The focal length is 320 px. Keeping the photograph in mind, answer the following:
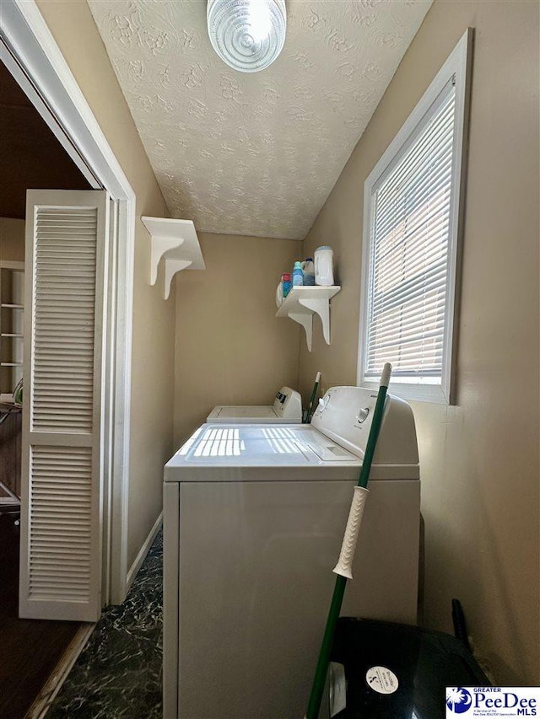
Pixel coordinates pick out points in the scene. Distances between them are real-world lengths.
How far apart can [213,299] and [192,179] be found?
1.05 meters

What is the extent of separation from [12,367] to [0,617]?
78.2 inches

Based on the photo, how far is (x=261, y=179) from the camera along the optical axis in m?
2.05

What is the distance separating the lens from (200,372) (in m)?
2.91

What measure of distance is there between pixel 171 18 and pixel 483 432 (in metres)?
1.61

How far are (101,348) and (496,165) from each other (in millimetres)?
1584

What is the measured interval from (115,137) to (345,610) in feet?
6.24

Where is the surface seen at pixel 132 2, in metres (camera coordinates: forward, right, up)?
(1.05, -0.44, 1.16)

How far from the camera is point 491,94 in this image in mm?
801

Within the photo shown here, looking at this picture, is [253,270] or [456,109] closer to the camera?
[456,109]

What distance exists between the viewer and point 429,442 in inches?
40.9

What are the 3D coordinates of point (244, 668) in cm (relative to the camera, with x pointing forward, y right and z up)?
(88, -7, -84)

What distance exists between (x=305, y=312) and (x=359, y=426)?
5.31 ft

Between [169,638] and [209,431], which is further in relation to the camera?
[209,431]

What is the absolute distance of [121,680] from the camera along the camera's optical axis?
47.8 inches

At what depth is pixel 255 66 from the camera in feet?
3.77

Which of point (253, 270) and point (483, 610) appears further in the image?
point (253, 270)

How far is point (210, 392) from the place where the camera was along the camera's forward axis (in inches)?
115

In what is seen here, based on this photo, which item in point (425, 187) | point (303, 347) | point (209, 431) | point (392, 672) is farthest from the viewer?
point (303, 347)

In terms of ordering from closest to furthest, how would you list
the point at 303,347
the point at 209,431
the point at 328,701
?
the point at 328,701 < the point at 209,431 < the point at 303,347

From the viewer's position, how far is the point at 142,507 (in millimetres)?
1922

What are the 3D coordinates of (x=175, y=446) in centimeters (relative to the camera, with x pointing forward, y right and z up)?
(287, -84, -77)

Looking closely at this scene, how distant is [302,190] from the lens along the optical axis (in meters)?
2.17
